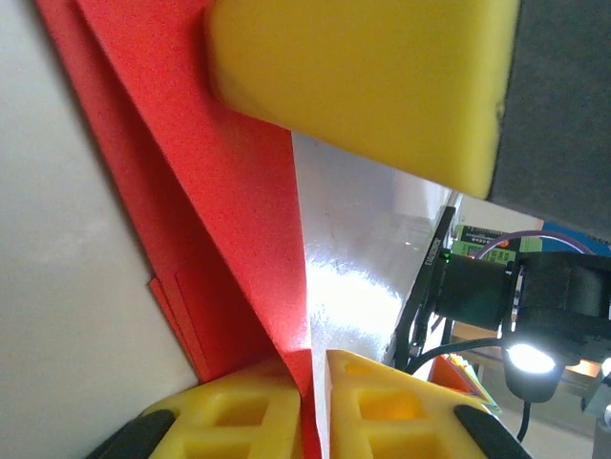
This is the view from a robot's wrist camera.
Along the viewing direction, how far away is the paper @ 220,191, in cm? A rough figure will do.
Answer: ~6 centimeters
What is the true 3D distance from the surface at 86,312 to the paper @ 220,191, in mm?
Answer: ~26 millimeters
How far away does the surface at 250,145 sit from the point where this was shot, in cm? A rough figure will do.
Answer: ~7 centimeters
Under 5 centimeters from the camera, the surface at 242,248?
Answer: Nope
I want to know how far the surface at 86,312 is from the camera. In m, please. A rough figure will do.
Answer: ~0.05 meters
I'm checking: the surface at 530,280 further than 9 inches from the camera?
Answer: Yep
